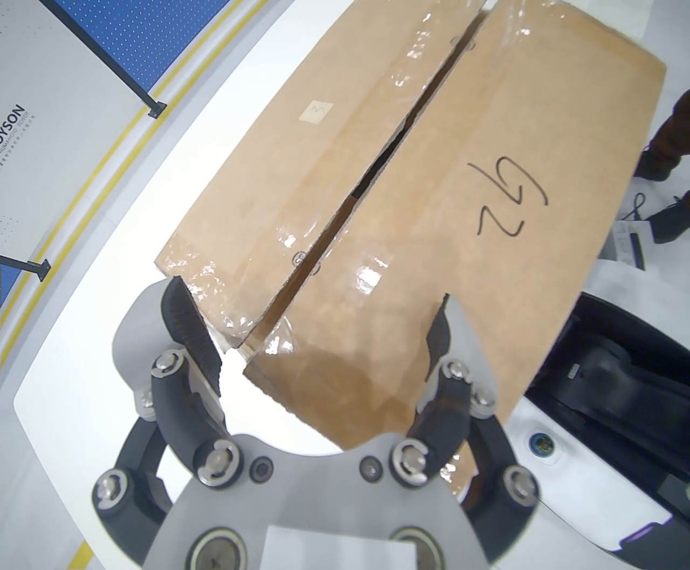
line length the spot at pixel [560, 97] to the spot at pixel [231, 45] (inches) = 103
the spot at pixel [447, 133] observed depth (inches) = 6
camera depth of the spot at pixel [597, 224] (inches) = 5
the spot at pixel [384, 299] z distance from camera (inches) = 5
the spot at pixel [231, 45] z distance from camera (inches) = 73
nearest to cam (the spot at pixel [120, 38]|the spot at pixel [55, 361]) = spot at pixel [55, 361]
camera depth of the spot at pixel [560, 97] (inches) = 5
